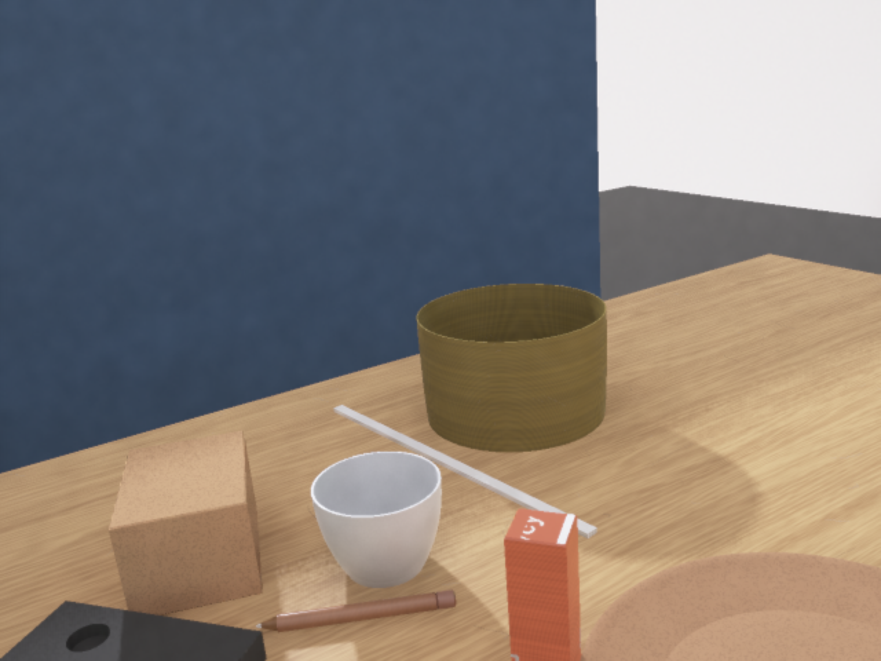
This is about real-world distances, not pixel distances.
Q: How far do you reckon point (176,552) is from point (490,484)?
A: 0.20 metres.
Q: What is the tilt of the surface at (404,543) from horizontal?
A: 79°.
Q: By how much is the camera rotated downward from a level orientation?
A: 19°.
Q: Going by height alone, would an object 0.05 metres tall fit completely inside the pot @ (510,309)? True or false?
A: True.
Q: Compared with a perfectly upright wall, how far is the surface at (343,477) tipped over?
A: 4°.
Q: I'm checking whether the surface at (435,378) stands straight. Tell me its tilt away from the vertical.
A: 1°.
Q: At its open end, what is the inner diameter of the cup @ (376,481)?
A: 0.07 metres.
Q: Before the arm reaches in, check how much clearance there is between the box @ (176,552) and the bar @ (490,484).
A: 0.12 metres.
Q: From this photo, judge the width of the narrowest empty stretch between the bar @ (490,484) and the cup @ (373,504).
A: 0.07 metres.
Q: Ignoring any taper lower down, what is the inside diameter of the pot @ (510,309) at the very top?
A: 0.14 metres.
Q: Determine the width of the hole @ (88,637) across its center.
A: 0.02 metres.
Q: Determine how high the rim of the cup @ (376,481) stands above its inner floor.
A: 0.05 metres.
